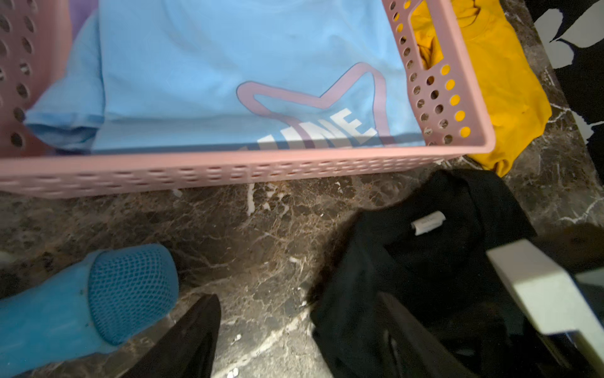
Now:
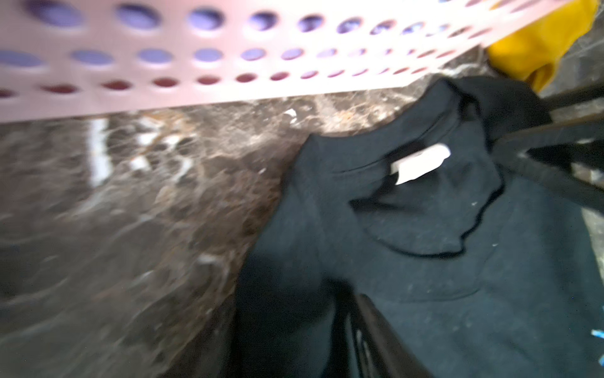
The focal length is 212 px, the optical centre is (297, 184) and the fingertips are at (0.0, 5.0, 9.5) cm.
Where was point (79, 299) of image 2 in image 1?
[238, 270]
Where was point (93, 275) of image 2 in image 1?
[244, 259]
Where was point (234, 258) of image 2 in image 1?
[306, 261]
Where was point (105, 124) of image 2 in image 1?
[253, 186]
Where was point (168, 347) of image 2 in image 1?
[273, 304]
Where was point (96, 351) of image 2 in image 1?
[243, 298]
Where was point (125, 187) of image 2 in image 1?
[259, 217]
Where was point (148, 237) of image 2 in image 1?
[267, 244]
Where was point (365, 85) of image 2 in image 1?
[381, 171]
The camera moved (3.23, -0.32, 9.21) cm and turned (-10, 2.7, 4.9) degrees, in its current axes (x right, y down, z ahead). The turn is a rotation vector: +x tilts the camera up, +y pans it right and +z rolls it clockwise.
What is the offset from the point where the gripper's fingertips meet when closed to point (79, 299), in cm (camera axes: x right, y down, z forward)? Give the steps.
Match in image 1: (238, 270)
Lens distortion: small
With the camera's turn undone = (238, 270) rotated by (10, -2.7, -4.9) degrees = (236, 235)
Disparity in x = 236 − 79 = 157 px
Pixels from centre = 236 − 297 = -61 px
Depth = (focal length × move right − pixels from centre × move ahead) / disparity = (212 × 3.23 − (-61) × 9.21) / 157 = (684.76 − (-561.81)) / 157 = 1246.57 / 157 = 7.9 cm
Right of the camera ≈ -8.2 cm
Down from the camera ≈ 4.1 cm
Offset = (right, down, depth) − fingertips = (-8.2, 4.1, 7.9) − (0.0, 5.0, 9.5) = (-8.2, -0.9, -1.6) cm
If I closed now, would that point be between the fingertips? no
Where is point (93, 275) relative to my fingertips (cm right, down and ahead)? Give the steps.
Match in image 1: (244, 259)
Lens distortion: small
With the camera's turn undone = (244, 259) rotated by (10, -2.7, -4.9) degrees = (241, 225)
Disparity in x = 241 − 93 = 148 px
Pixels from centre = 241 − 297 = -56 px
Depth = (focal length × move right − pixels from centre × move ahead) / disparity = (212 × 3.23 − (-56) × 9.21) / 148 = (684.76 − (-515.76)) / 148 = 1200.52 / 148 = 8.1 cm
Right of the camera ≈ -7.9 cm
Down from the camera ≈ 3.3 cm
Offset = (right, down, depth) − fingertips = (-7.9, 3.3, 8.1) − (0.0, 5.0, 9.5) = (-7.9, -1.7, -1.4) cm
If I closed now, would that point be between the fingertips? no
